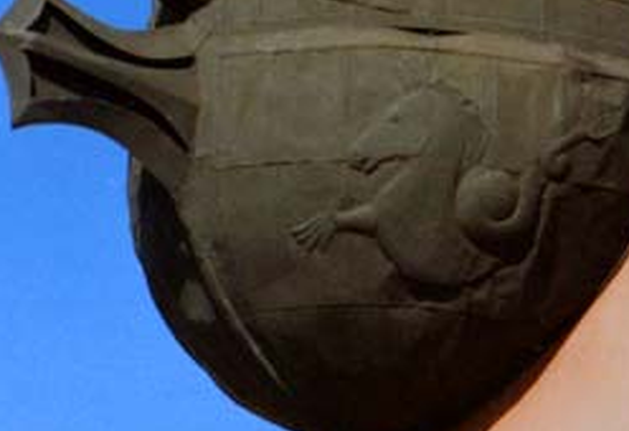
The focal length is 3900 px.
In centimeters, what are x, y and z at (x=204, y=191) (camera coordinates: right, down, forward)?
(-34, -7, 1192)

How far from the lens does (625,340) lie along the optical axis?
12.2 meters

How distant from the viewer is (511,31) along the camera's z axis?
12101 millimetres

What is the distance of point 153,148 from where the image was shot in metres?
11.9

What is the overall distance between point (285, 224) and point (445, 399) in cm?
84

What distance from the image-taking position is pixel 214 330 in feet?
40.3

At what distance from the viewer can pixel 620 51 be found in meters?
12.2

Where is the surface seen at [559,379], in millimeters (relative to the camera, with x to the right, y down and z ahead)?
(769, 514, 12262)

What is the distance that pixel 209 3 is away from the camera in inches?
474

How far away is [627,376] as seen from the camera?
1215 centimetres

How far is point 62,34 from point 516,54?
142cm

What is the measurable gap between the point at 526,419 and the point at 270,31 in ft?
4.88

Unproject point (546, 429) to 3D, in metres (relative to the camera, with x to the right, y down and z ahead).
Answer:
(0.73, 0.67, 12.24)

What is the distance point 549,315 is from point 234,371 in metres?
1.04

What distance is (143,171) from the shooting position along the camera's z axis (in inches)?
495

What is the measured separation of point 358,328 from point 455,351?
32cm

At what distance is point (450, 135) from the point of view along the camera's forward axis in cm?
1188

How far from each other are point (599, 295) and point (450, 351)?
54 centimetres
